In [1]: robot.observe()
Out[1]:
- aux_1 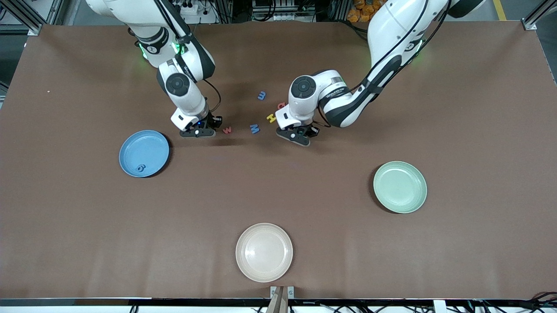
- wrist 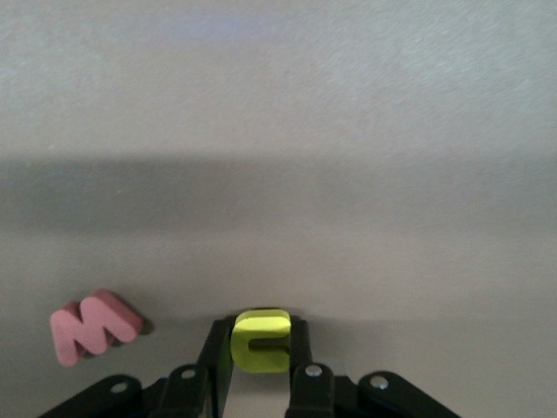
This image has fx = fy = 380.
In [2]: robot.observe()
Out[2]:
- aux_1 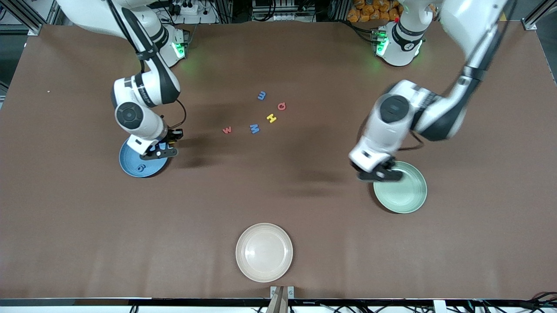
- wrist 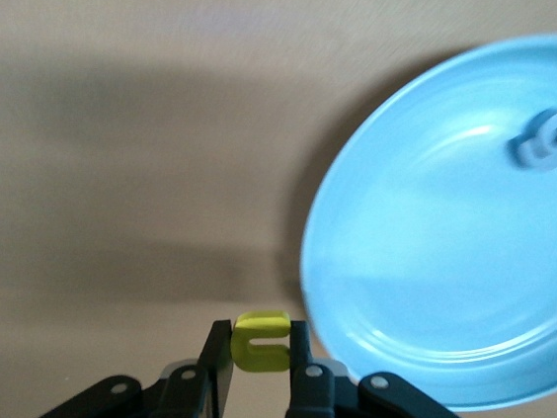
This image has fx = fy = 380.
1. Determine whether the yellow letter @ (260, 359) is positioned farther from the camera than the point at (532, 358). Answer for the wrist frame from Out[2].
No
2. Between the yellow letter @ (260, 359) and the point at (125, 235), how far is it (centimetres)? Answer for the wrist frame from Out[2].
Approximately 9.8 centimeters
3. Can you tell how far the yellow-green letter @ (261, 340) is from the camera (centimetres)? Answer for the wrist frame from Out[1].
Approximately 14.9 centimeters
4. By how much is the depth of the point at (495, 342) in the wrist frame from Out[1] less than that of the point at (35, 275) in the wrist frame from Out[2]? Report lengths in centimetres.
4.0 centimeters
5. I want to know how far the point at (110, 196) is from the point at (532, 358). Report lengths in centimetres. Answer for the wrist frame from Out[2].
Approximately 25.3 centimeters
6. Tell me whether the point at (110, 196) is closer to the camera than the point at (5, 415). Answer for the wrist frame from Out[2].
Yes
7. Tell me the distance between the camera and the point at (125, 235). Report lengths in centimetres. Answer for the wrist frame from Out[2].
Approximately 19.7 centimeters
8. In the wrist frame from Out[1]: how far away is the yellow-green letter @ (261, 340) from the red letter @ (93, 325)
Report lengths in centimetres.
Approximately 7.0 centimeters
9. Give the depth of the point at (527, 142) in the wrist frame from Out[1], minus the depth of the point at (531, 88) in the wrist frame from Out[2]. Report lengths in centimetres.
-2.7 centimeters
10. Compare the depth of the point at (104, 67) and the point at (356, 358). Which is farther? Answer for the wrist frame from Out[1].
The point at (356, 358)
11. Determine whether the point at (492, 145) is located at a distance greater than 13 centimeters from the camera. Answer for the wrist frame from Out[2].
Yes
